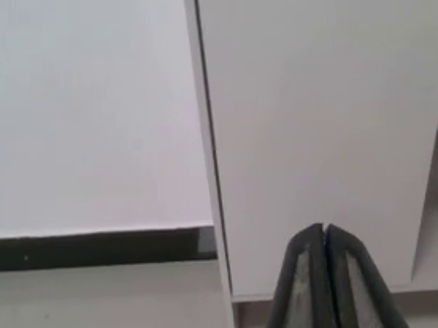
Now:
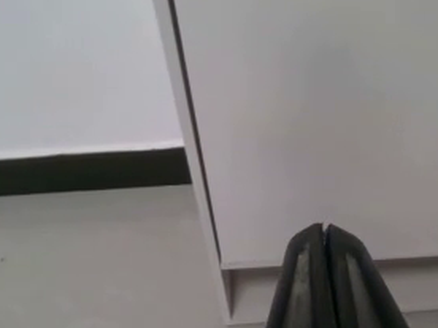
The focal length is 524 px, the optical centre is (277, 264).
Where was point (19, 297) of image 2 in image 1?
out of view
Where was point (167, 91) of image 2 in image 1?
[192, 179]
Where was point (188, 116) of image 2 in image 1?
[213, 169]
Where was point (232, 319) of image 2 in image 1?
out of view
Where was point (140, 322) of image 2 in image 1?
out of view
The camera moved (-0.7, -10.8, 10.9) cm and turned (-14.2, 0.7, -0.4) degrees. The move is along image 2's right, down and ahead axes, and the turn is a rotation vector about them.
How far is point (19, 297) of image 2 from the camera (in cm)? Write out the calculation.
Same point in image 1: out of view, so can't triangulate
Depth by eye ≈ 60.2 cm
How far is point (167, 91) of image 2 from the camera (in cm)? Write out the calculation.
Same point in image 1: (192, 179)
Lens distortion: small
Corrected for the turn = (192, 179) rotated by (14.2, -0.7, 0.4) degrees = (180, 36)
Disparity in y = 36 − 91 = -55 px
Pixels from centre = 36 − 264 = -228 px
Depth = (focal length × move down − pixels from centre × move ahead) / disparity = (524 × (-10.8) − (-228) × 10.9) / (-55) = (-5659.2 − (-2485.2)) / (-55) = -3174 / (-55) = 57.7 cm
